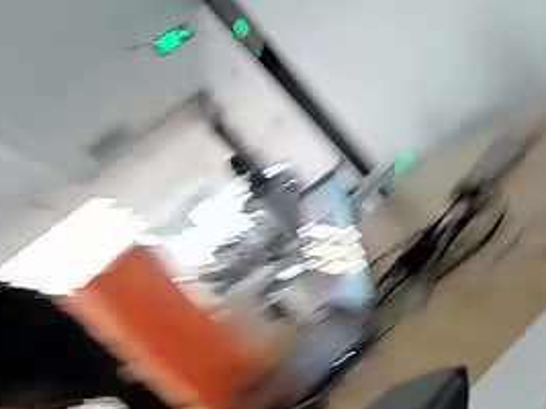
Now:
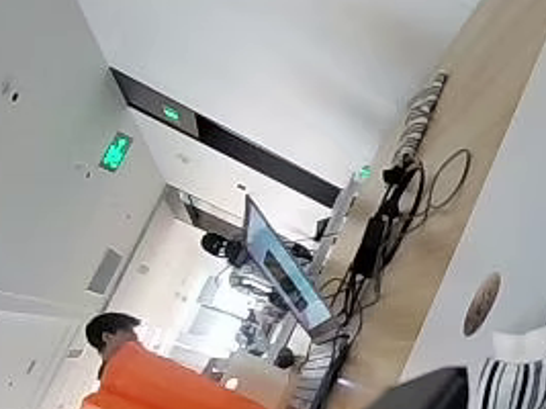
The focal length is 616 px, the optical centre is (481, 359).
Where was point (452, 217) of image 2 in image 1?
[528, 270]
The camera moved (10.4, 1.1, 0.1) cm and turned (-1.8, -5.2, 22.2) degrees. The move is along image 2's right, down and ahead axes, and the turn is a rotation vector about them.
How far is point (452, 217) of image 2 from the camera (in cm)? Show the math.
Match in image 1: (528, 270)
Lens distortion: small
Corrected for the turn = (528, 270) rotated by (1.8, 5.2, -22.2) degrees = (542, 228)
Shift in x = 542 - 452 = 90 px
Pixels from centre = 542 - 481 = 61 px
Depth = (focal length * move right - pixels from centre * move ahead) / shift = (616 * 10.4 - 61 * 0.1) / 90 = (6406.4 - 6.1) / 90 = 6400.3 / 90 = 71.1 cm
